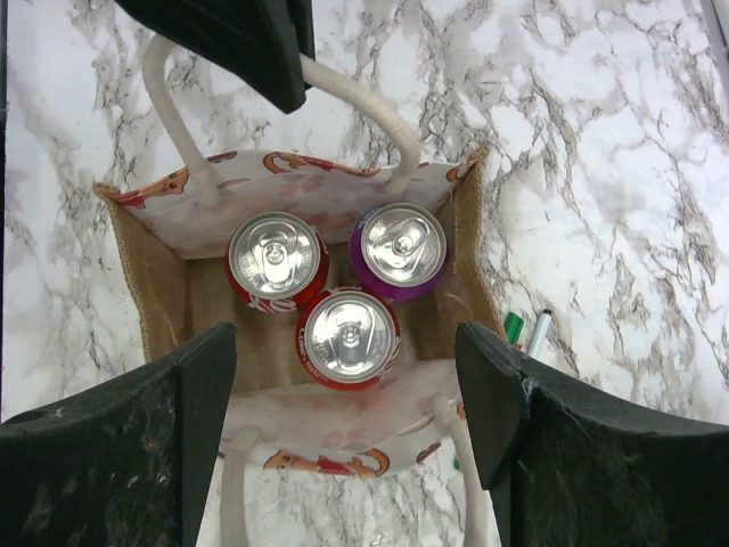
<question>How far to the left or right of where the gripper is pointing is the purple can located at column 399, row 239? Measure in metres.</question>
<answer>0.029 metres to the right</answer>
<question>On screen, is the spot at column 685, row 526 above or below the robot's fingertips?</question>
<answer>below</answer>
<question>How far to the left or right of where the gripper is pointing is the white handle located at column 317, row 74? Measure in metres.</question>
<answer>0.012 metres to the left</answer>
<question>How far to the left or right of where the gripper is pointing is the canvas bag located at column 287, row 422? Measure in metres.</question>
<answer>0.043 metres to the left</answer>
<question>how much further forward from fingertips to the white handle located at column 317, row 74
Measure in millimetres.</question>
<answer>102 millimetres</answer>
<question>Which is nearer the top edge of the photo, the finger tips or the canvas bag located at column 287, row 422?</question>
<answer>the finger tips</answer>
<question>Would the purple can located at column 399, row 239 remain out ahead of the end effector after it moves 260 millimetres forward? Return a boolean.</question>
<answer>false</answer>
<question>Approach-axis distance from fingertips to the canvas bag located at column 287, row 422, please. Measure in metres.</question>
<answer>0.029 metres</answer>
